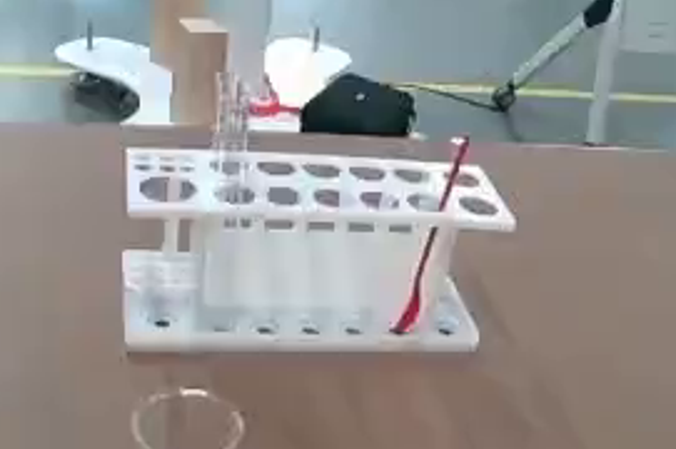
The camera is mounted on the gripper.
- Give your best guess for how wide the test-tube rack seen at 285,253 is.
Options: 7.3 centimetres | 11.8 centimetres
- 11.8 centimetres
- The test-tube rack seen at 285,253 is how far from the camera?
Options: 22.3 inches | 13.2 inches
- 22.3 inches
